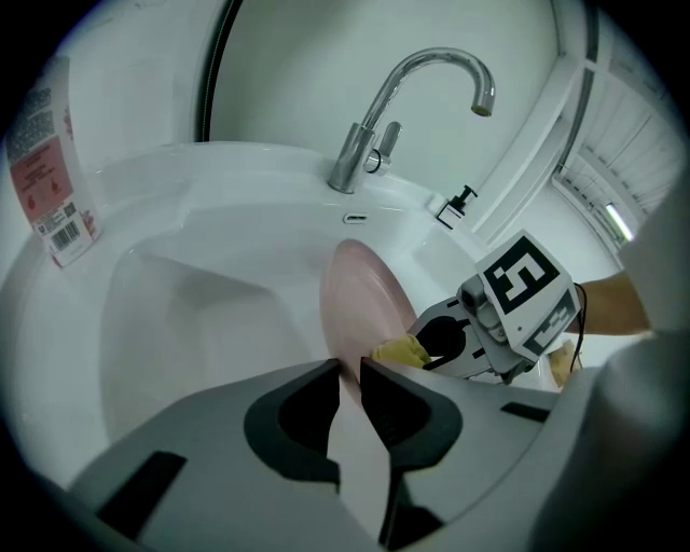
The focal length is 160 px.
Question: Say the depth of pixel <212, 191>. (in millimeters) Leave out the unit.
Answer: 142

Question: Where in the image can you see the chrome faucet?
Answer: <354, 157>

